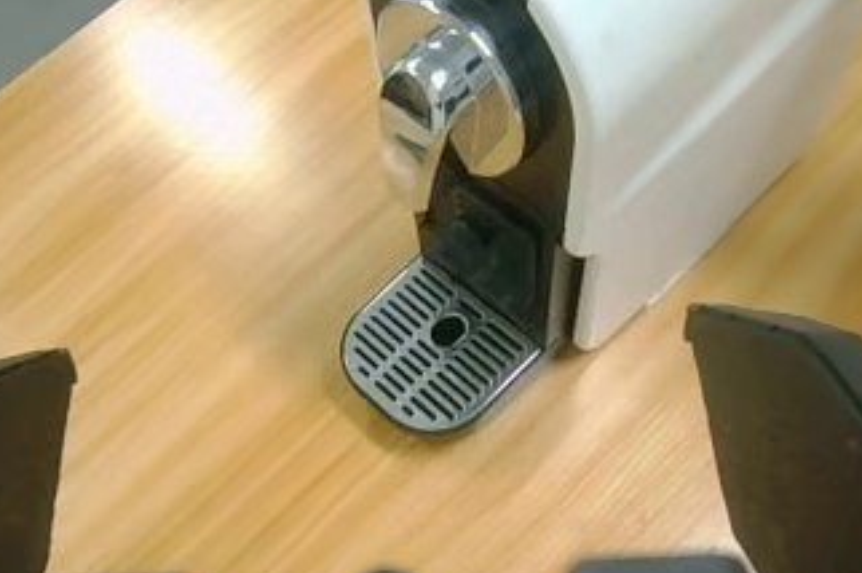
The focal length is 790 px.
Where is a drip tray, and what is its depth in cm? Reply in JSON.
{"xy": [429, 354], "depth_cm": 38.7}
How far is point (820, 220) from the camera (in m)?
0.412
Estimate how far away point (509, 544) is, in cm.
37.1
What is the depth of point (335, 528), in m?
0.386
